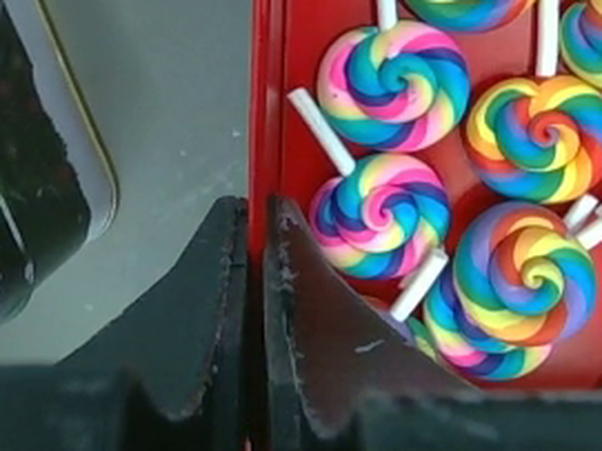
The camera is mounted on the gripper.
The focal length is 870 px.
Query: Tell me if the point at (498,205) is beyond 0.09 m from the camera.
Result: Yes
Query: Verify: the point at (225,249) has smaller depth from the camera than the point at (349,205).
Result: Yes
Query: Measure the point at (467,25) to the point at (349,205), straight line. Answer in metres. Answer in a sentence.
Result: A straight line from the point at (467,25) to the point at (349,205) would be 0.043 m long.
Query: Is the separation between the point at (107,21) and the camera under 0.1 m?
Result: No
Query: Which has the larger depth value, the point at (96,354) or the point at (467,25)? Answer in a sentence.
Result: Of the point at (96,354) and the point at (467,25), the one farther from the camera is the point at (467,25).
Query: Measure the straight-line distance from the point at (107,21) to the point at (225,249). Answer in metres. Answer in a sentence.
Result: Between the point at (107,21) and the point at (225,249), the distance is 0.107 m.
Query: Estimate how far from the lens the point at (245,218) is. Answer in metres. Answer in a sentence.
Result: The point at (245,218) lies at roughly 0.134 m from the camera.
